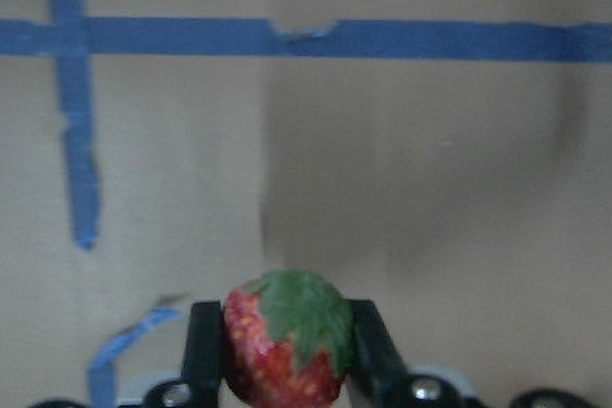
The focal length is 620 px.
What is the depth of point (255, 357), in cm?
13.4
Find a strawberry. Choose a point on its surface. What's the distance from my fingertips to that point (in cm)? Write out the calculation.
Where the fingertips would meet: pixel (282, 340), depth ~ 16.0 cm
Strawberry: pixel (289, 321), depth ~ 13.6 cm
Ahead = object depth - fingertip depth = 13.6 - 16.0 = -2.4 cm
Right of the fingertips ~ -0.1 cm
Down from the fingertips ~ -1.3 cm
Distance = sqrt(ahead**2 + right**2 + down**2) = sqrt((-2.4)**2 + (-0.1)**2 + (-1.3)**2) = 2.7 cm
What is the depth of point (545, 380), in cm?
17.8
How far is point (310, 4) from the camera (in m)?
0.156
